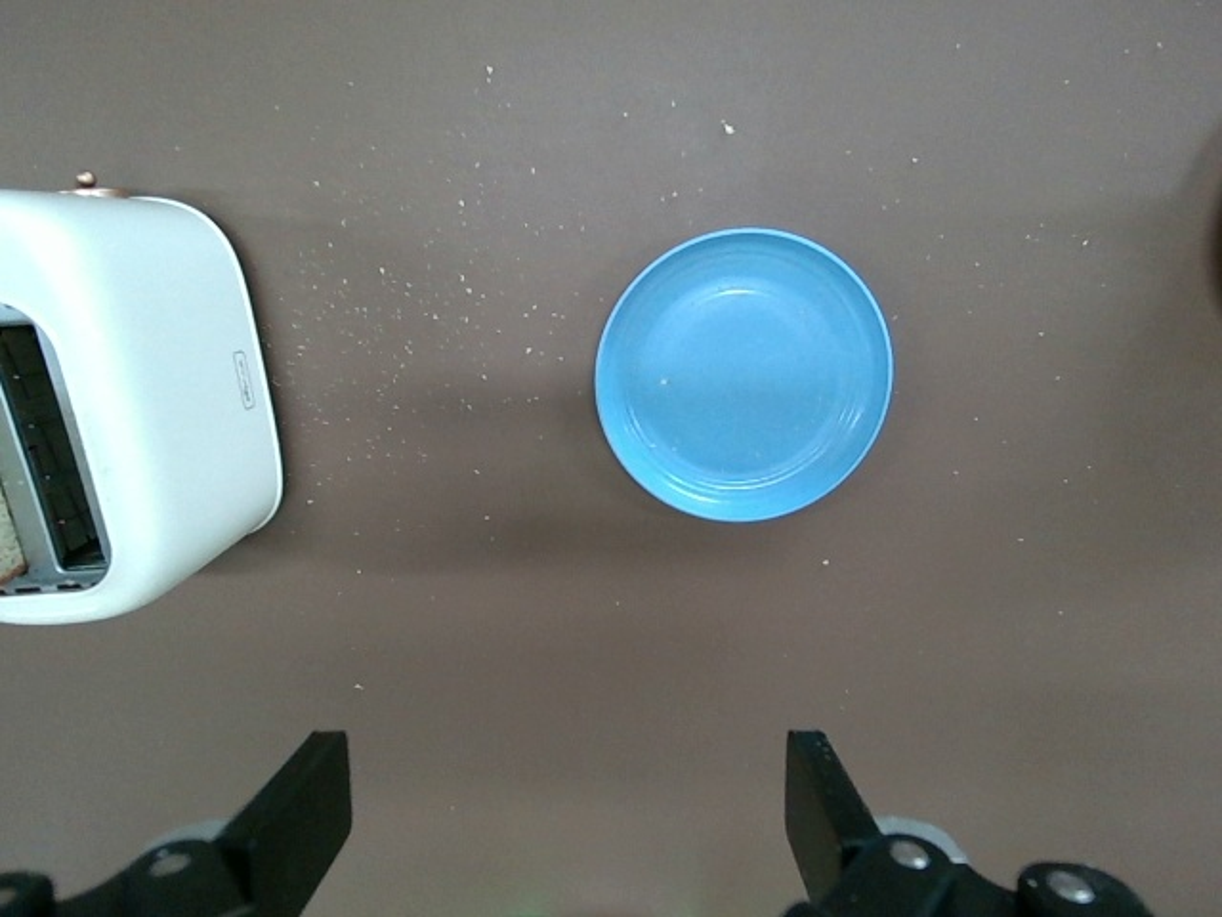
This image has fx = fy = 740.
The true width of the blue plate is 20 cm.
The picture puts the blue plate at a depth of 50 cm.
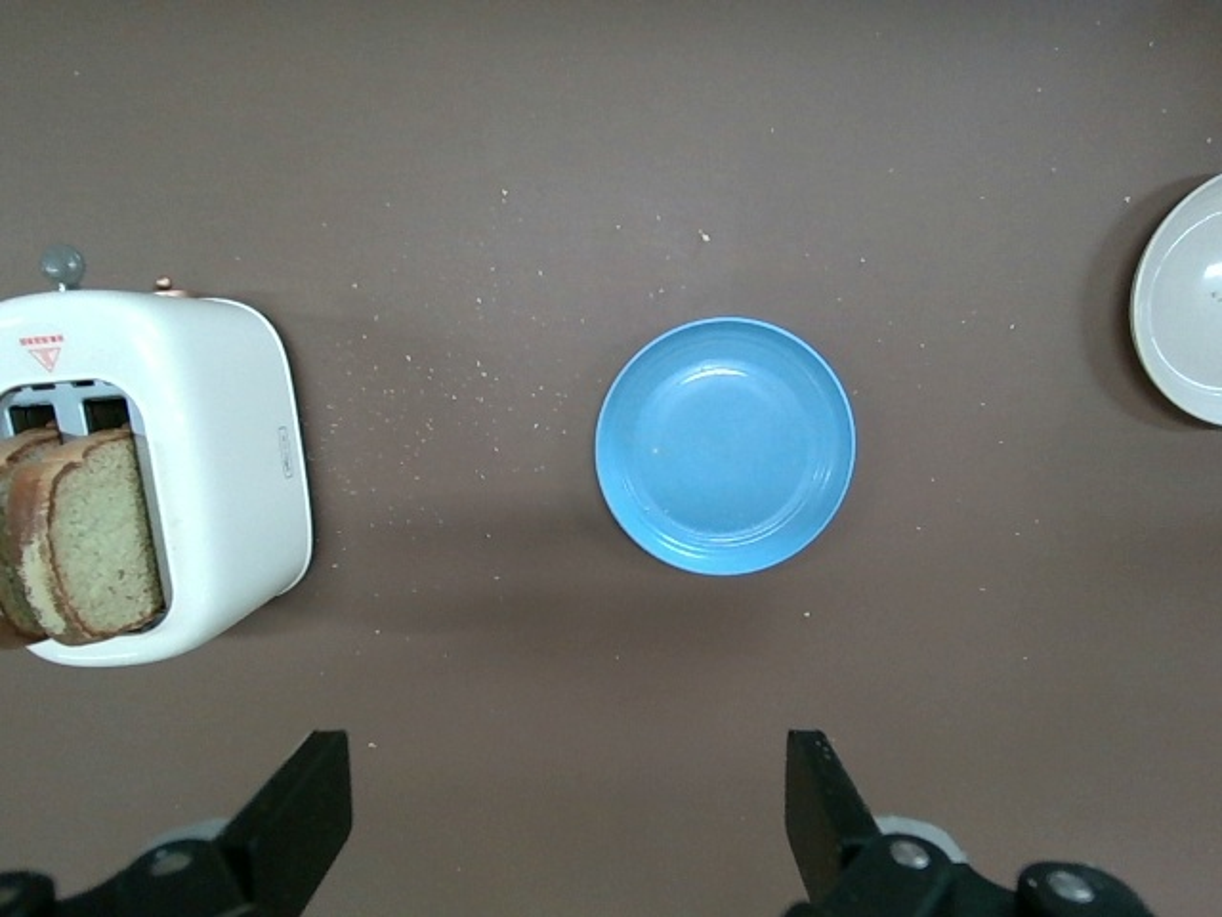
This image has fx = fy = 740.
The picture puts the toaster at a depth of 43 cm.
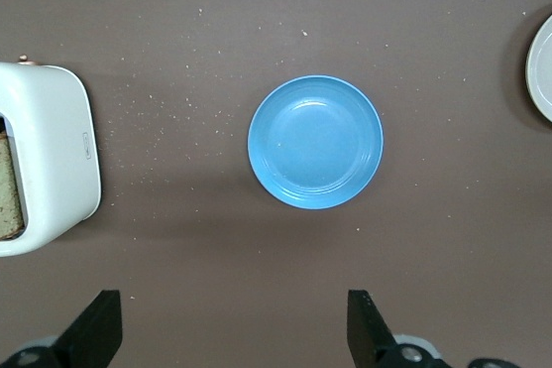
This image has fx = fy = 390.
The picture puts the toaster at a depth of 43 cm.
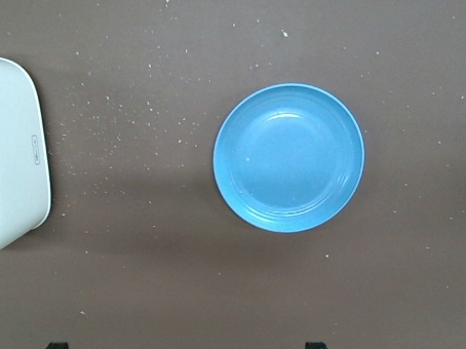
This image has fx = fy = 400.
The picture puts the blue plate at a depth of 54 cm.
